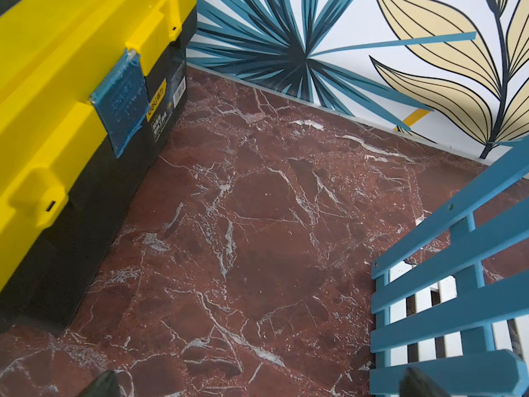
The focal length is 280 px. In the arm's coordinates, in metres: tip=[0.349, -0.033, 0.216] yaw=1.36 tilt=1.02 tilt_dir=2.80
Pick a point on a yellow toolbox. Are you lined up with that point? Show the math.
Yellow toolbox: pixel (20, 69)
Spot straight below the gripper: (214, 391)
Error right in the image ≈ -0.145 m
Error up in the image ≈ 0.157 m
Image right, in the arm's axes = (cos(yaw), sin(yaw)) = (cos(1.36), sin(1.36)) = (0.209, 0.978)
Image up, in the arm's axes = (-sin(yaw), cos(yaw)) = (-0.978, 0.209)
Move = error right × image right + error up × image up = -0.145 × (0.209, 0.978) + 0.157 × (-0.978, 0.209) = (-0.184, -0.109) m
Goal = tip + move = (0.349, -0.033) + (-0.184, -0.109) = (0.165, -0.142) m
Distance to move = √((-0.184)² + (-0.109)²) = 0.214 m
Lined up (within 0.02 m)? 0.214 ≥ 0.02, so no
